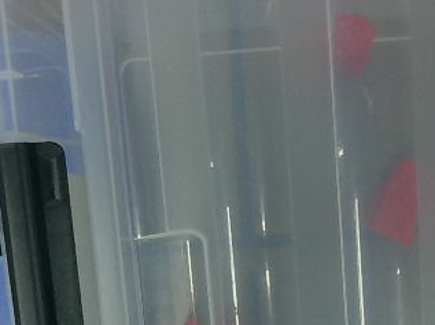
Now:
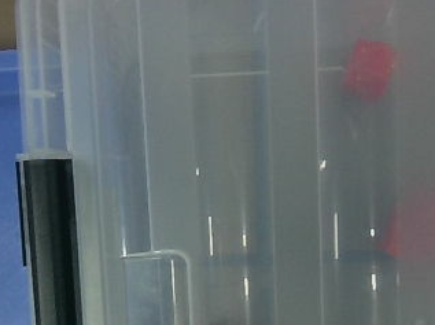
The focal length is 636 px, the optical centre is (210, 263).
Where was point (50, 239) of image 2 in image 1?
[24, 226]
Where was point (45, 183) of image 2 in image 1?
[17, 168]
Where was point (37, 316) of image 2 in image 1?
[15, 307]
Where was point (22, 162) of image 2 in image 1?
out of view
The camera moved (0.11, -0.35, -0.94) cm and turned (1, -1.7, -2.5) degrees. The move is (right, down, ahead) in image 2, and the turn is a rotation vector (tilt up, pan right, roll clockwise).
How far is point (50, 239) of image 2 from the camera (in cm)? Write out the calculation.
In image 1: (24, 226)
Lens distortion: small
Corrected for the turn = (24, 226) rotated by (-1, 1.7, 2.5) degrees = (46, 230)
Parallax in y = 230 - 239 = -9 px, too small to triangulate
Depth ≈ 30.3 cm
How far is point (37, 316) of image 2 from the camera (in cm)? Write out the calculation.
In image 1: (15, 307)
Lens distortion: small
Corrected for the turn = (15, 307) rotated by (-1, 1.7, 2.5) degrees = (33, 310)
Parallax in y = 310 - 316 = -6 px, too small to triangulate
Depth ≈ 30.6 cm
